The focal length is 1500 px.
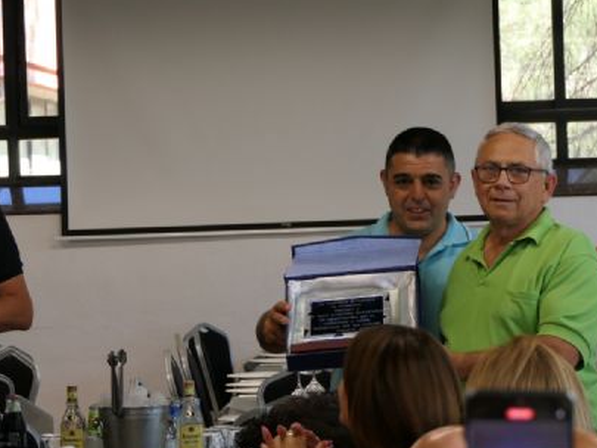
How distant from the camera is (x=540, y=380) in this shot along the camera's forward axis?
1.96 meters

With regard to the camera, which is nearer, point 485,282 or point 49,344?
point 485,282

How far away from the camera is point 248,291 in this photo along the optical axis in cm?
920

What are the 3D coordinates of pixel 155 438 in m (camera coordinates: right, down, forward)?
(-0.36, 0.53, 3.75)

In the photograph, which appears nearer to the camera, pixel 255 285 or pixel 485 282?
pixel 485 282

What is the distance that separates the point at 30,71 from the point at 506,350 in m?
7.66

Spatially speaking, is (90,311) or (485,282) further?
(90,311)

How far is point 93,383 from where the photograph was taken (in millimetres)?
9281

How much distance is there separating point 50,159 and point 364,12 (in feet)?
7.05

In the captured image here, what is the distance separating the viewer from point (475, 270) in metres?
3.41

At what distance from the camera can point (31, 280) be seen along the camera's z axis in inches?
363

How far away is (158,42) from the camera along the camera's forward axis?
9181mm

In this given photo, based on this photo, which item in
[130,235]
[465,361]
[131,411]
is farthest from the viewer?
[130,235]

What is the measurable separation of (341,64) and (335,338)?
5911 mm

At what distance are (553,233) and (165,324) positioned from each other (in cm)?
614

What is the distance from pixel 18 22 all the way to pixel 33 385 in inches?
129

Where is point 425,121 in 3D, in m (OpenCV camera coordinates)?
(0.77, -0.62, 9.05)

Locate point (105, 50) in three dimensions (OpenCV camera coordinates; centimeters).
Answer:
(-118, -106, 918)

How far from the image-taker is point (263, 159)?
9.13m

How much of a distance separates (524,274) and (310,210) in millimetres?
5804

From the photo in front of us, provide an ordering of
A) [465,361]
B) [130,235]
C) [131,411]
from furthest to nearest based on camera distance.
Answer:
[130,235] → [131,411] → [465,361]

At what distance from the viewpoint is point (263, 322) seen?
3.59 m

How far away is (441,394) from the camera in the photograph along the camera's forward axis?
223 cm
